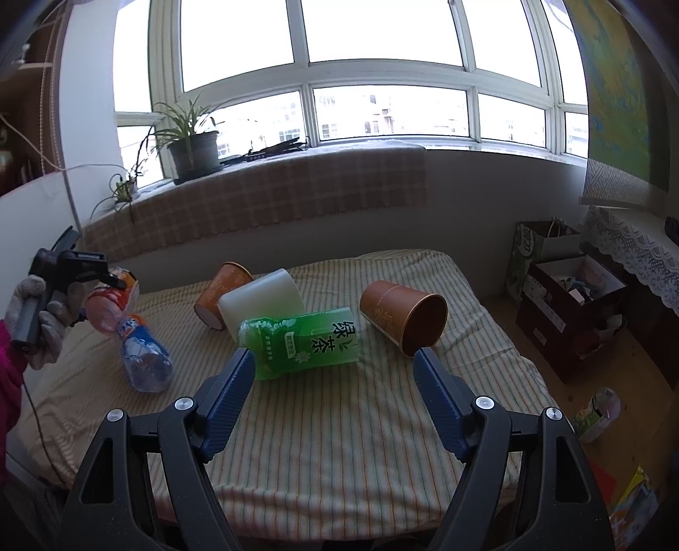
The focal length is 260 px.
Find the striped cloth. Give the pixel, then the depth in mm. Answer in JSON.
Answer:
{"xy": [339, 445], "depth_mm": 194}

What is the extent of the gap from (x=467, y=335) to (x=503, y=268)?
0.528 m

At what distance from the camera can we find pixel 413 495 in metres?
0.141

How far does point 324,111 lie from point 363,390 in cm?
125.6

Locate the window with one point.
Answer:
(382, 55)

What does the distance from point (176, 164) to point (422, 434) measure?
0.750 m

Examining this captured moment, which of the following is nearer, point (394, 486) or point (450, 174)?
point (394, 486)

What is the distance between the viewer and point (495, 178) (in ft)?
1.714

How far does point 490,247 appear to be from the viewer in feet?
2.049

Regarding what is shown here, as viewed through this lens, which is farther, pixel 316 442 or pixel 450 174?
pixel 450 174

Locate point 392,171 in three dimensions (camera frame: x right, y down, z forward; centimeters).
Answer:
(12.1, -23.0, 50.5)

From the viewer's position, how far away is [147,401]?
0.237 metres

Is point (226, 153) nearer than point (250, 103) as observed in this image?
No

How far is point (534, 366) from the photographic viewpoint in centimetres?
23.3

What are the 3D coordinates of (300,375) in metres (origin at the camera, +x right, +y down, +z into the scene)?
(-0.037, 0.102, 0.270)

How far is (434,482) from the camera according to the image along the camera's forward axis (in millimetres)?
148

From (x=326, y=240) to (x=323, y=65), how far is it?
0.997 meters

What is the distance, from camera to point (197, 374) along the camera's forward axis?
0.278m

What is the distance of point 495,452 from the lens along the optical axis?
0.049 m
